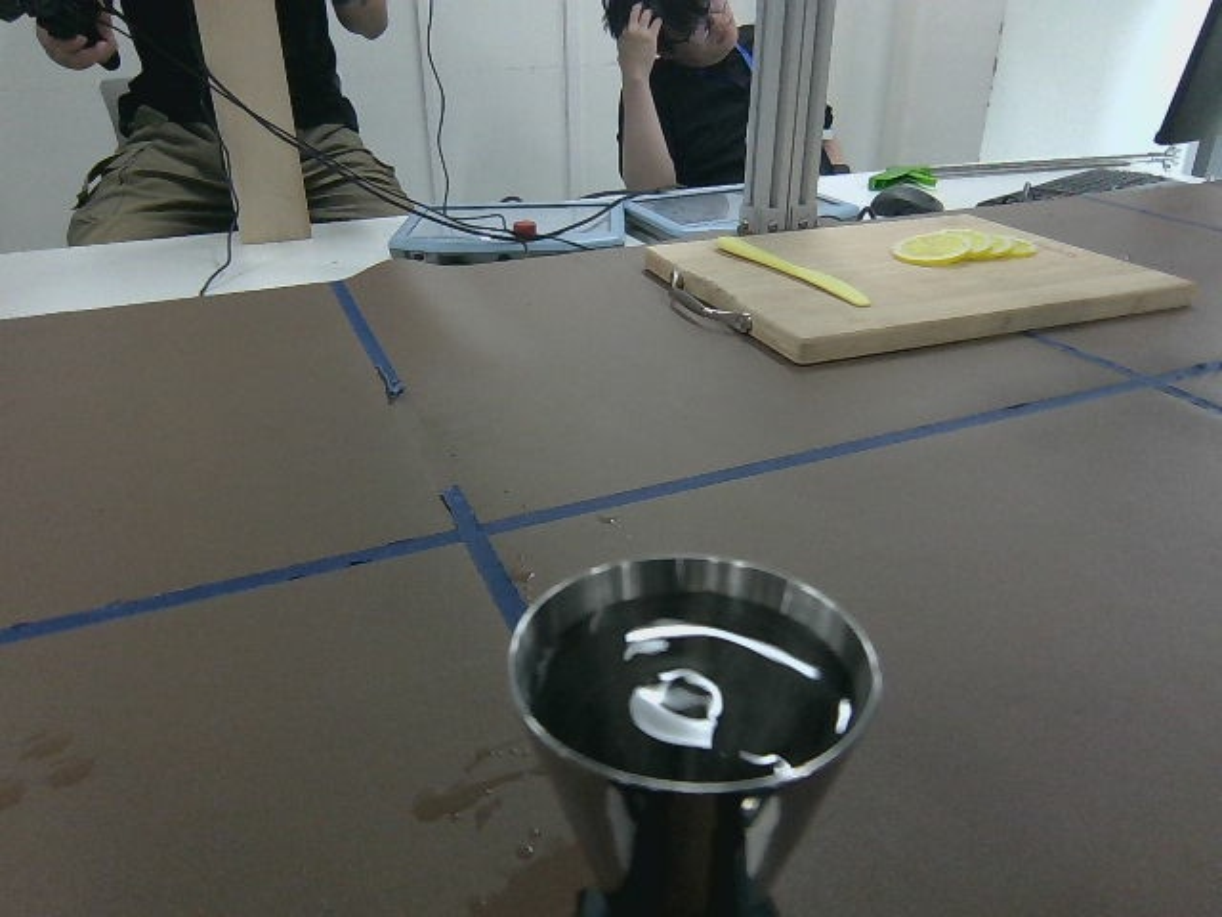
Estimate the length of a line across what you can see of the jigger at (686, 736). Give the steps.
Actual span: about 6.2 cm
Endpoints: (531, 736), (858, 736)
Span in the image = 858 - 531 = 327 px
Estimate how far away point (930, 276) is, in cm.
64.1
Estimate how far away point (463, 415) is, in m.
0.478
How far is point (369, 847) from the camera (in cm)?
23.7
